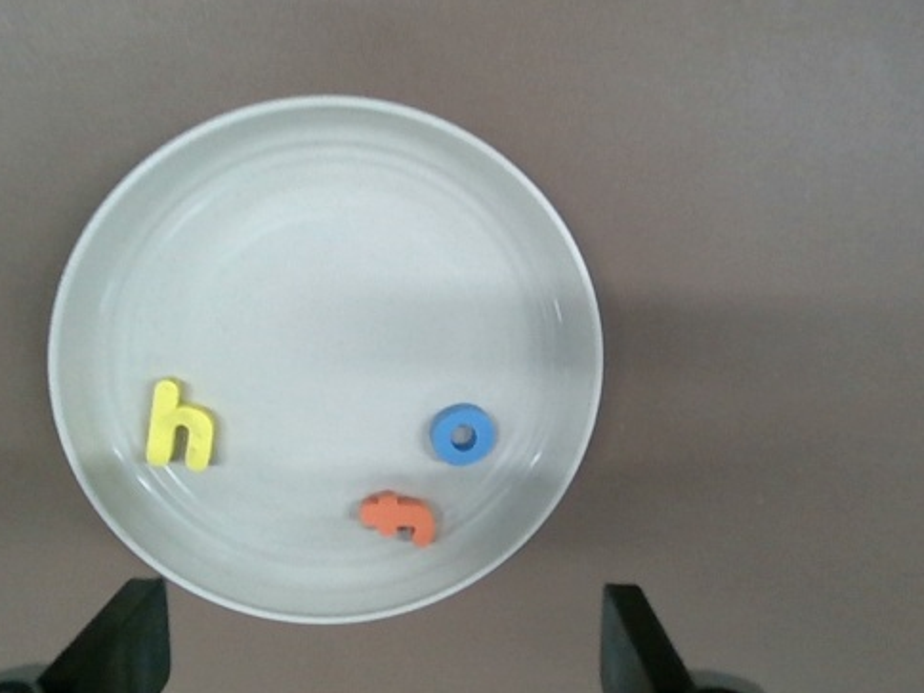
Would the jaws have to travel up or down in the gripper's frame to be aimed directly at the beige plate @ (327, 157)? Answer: up
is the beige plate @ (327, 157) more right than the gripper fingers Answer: no
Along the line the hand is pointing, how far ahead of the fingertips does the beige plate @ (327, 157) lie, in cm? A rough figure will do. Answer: approx. 11cm
